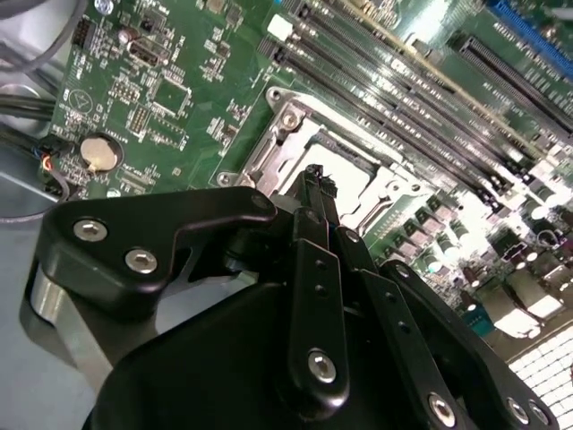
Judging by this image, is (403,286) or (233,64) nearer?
(403,286)

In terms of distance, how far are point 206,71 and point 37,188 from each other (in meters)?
0.12

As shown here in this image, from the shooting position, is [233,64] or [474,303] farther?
[474,303]

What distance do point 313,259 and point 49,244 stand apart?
0.06 metres

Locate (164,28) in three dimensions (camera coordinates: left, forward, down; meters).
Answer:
(0.057, 0.165, -0.087)

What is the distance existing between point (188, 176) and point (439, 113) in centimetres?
13.9

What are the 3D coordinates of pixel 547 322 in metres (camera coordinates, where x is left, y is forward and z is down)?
(-0.161, 0.215, 0.067)

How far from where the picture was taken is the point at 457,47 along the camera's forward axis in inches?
6.24

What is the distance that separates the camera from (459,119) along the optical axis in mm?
179

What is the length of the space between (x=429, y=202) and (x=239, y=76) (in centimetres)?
12.8

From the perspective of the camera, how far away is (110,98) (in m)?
0.18

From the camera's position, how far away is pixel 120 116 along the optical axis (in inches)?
7.40

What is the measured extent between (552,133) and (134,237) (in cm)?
20.8

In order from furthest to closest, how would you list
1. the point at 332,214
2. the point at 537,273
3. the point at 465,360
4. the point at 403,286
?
the point at 537,273 > the point at 332,214 > the point at 403,286 > the point at 465,360

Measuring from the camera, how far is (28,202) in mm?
199

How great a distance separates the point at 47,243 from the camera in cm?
6.7

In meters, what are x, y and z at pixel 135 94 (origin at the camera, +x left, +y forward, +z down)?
(0.077, 0.182, -0.061)

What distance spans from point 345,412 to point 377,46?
15.3 cm

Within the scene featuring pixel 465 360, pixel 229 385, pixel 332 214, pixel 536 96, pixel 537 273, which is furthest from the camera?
pixel 537 273

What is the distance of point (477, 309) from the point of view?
24.9 centimetres

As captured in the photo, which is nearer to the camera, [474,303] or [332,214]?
[332,214]

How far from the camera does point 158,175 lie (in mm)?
206

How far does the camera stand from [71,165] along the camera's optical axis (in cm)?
20.5
